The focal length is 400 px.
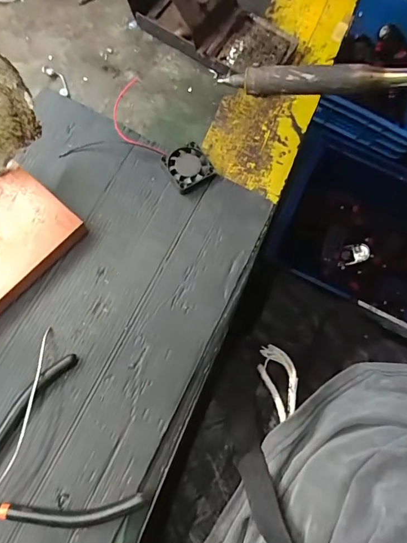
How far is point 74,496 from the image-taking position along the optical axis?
30.6 cm

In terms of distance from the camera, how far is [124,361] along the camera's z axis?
335mm

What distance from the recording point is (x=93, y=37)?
416 mm

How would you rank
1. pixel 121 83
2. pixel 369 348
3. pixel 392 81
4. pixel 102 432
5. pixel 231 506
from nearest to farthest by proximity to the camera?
1. pixel 392 81
2. pixel 102 432
3. pixel 231 506
4. pixel 121 83
5. pixel 369 348

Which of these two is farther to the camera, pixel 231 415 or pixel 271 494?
pixel 231 415

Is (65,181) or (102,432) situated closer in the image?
(102,432)

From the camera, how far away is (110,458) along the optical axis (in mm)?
314

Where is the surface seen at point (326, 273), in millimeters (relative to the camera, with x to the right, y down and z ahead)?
(319, 4, 1067)

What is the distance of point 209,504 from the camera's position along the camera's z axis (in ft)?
1.207

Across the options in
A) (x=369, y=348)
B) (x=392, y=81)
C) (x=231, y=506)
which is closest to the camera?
(x=392, y=81)

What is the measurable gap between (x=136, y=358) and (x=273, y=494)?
162 millimetres

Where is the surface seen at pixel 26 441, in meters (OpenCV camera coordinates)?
(-0.139, 0.133, 0.317)

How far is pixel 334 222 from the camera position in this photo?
3.559 feet

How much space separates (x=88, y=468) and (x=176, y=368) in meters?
0.100

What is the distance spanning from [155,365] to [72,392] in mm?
70

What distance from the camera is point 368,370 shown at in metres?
0.471

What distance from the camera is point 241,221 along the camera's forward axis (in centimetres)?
37.5

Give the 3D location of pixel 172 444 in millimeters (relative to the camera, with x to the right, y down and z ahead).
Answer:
(-25, 137, 325)

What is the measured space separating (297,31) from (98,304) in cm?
36.5

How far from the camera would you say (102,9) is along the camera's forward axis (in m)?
0.428

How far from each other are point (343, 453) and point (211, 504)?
0.409 feet

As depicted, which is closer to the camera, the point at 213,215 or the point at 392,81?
the point at 392,81

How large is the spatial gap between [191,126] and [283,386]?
27.5cm
